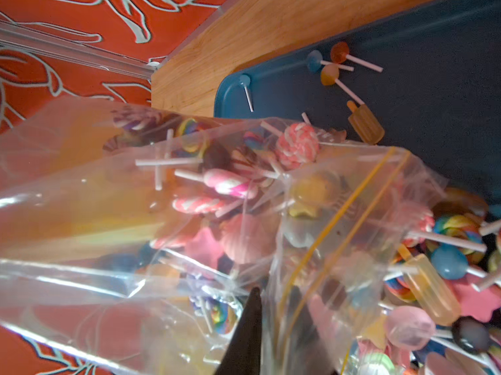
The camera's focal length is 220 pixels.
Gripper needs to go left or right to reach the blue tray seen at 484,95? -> right
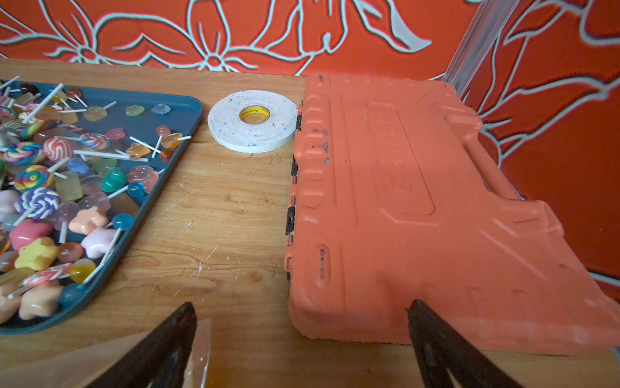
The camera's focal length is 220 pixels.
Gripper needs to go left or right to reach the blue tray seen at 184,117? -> left
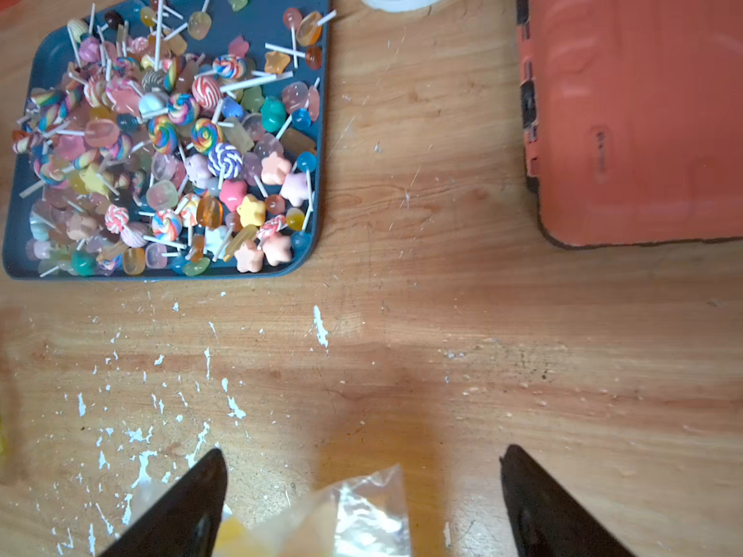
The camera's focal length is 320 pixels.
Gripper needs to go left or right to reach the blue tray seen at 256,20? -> left
